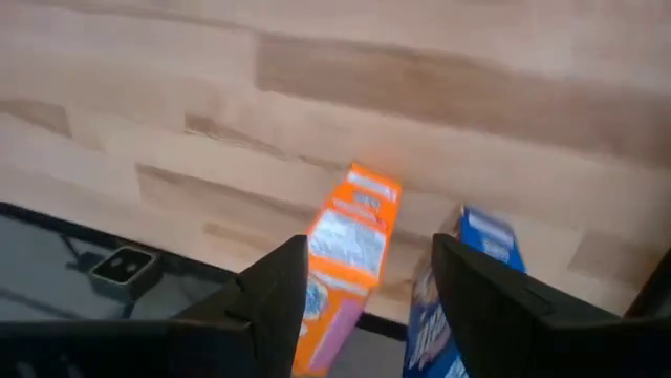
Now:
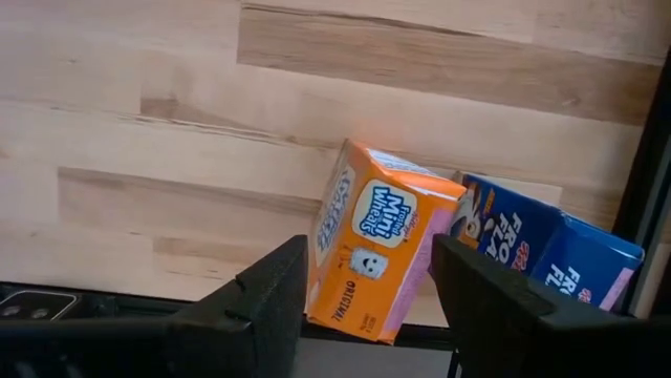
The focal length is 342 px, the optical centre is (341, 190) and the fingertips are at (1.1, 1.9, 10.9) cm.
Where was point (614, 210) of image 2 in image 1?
[647, 270]
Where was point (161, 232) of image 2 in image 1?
[209, 219]
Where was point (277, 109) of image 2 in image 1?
[291, 131]
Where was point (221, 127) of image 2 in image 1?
[246, 143]
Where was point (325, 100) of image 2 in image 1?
[334, 126]
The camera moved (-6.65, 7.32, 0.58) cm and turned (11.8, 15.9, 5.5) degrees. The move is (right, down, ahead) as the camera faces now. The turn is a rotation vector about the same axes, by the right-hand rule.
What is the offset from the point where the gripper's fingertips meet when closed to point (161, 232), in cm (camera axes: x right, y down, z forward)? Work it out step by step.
Same point in image 1: (209, 219)
Lens distortion: small
With the camera's turn undone = (209, 219) rotated by (-11.8, -15.9, -5.5) degrees = (81, 325)
Parallax in y = 325 - 232 = 93 px
Pixels from centre = 325 - 190 = 135 px
Depth = (focal length * move down - pixels from centre * move ahead) / parallax = (342 * 7.32 - 135 * 0.58) / 93 = (2503.44 - 78.3) / 93 = 2425.14 / 93 = 26.1 cm
Right of the camera = (x - centre x) * depth / focal length = (161 - 341) * 26.1 / 342 = -13.7 cm
Down from the camera = (y - centre y) * depth / focal length = (232 - 190) * 26.1 / 342 = 3.2 cm
Offset = (right, down, depth) - fingertips = (-13.7, 3.2, 26.1) - (1.1, 1.9, 10.9) = (-14.8, 1.3, 15.2) cm
Between the fingers? no
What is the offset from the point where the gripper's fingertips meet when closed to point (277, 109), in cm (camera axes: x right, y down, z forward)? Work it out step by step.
Same point in image 1: (291, 131)
Lens distortion: small
With the camera's turn undone = (291, 131) rotated by (-11.8, -15.9, -5.5) degrees = (186, 211)
Parallax in y = 211 - 109 = 102 px
Pixels from centre = 211 - 190 = 21 px
Depth = (focal length * move down - pixels from centre * move ahead) / parallax = (342 * 7.32 - 21 * 0.58) / 102 = (2503.44 - 12.18) / 102 = 2491.26 / 102 = 24.4 cm
Right of the camera = (x - centre x) * depth / focal length = (277 - 341) * 24.4 / 342 = -4.6 cm
Down from the camera = (y - centre y) * depth / focal length = (109 - 190) * 24.4 / 342 = -5.8 cm
Offset = (right, down, depth) - fingertips = (-4.6, -5.8, 24.4) - (1.1, 1.9, 10.9) = (-5.7, -7.7, 13.5) cm
Between the fingers? no
